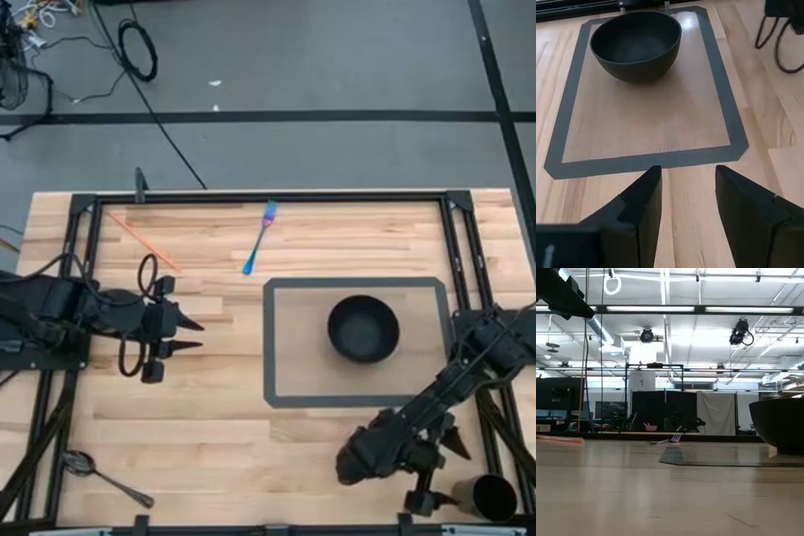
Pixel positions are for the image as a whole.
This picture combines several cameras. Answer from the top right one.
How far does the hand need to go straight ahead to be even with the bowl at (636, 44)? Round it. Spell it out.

Thirty-nine centimetres

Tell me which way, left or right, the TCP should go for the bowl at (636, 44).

Left

